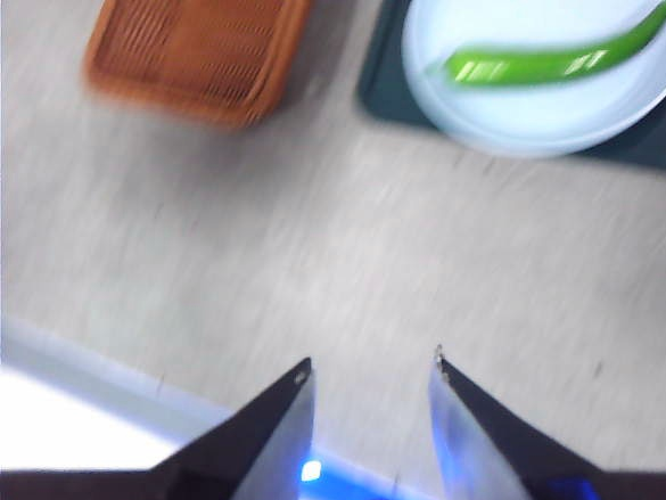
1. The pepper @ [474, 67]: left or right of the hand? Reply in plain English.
Relative to my fingers, the pepper @ [474, 67] is on my right.
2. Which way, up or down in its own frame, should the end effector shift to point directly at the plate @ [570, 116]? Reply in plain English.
In the gripper's frame, pointing straight at the plate @ [570, 116] requires the gripper to move up.
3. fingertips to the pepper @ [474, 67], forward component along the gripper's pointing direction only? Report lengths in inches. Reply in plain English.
The approach depth from the fingertips to the pepper @ [474, 67] is about 11.6 inches.
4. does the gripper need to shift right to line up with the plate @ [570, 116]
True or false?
true
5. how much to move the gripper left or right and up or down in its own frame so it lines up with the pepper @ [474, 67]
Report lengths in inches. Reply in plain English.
The in-plane displacement from the gripper axis to the pepper @ [474, 67] amounts to 2.8 inches to the right and 2.9 inches up.
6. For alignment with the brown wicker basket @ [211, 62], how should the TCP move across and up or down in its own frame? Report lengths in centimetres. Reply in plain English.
The in-plane displacement from the gripper axis to the brown wicker basket @ [211, 62] amounts to 14.7 centimetres to the left and 8.0 centimetres up.
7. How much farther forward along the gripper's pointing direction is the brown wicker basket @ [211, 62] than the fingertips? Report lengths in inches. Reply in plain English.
Counting only the direction the gripper points, the brown wicker basket @ [211, 62] is ahead of the jaw tips by 15.8 inches.
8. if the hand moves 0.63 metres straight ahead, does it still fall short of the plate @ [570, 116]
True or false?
false
